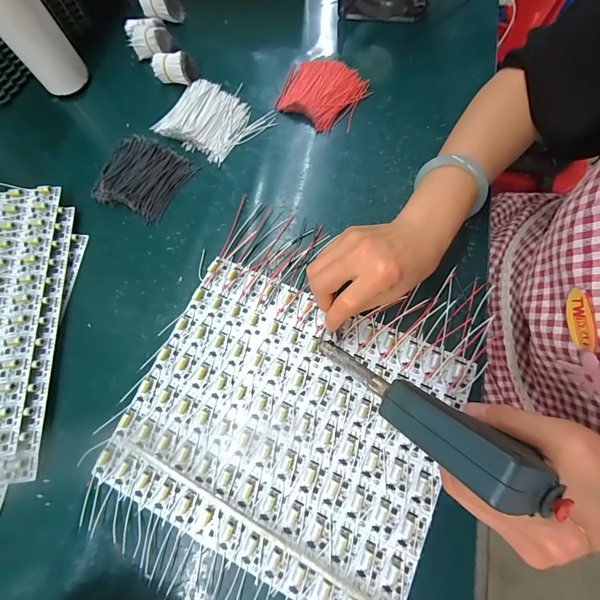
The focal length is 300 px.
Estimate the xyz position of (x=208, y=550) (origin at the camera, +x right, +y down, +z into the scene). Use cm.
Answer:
(-7.8, 21.5, 26.1)

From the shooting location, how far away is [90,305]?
334mm

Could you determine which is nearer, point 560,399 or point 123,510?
point 560,399

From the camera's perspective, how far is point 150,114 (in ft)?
1.459

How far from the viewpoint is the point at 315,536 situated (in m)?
0.258

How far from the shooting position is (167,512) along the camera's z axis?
10.65 inches

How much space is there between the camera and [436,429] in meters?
0.170

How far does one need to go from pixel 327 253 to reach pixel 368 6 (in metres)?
0.398

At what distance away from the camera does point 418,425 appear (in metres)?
0.177

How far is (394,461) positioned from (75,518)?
28.9cm

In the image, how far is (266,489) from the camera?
0.270 meters

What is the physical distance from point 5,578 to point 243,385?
255 millimetres

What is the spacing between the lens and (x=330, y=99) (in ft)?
1.251

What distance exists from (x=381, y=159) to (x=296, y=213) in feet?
0.404

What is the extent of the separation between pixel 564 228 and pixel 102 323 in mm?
425

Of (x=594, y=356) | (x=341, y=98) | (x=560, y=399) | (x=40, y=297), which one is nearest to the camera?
(x=594, y=356)

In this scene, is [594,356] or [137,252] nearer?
[594,356]

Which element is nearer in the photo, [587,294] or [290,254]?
[587,294]

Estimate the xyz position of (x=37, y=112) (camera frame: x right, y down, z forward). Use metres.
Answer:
(-0.375, -0.267, 0.434)

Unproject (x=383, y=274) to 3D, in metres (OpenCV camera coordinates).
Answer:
(0.064, -0.019, 0.234)

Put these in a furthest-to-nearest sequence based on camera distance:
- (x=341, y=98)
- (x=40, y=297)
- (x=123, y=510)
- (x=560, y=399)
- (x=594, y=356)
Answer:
1. (x=341, y=98)
2. (x=40, y=297)
3. (x=123, y=510)
4. (x=560, y=399)
5. (x=594, y=356)

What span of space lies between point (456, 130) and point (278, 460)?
369 millimetres

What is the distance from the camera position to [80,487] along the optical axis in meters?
0.281
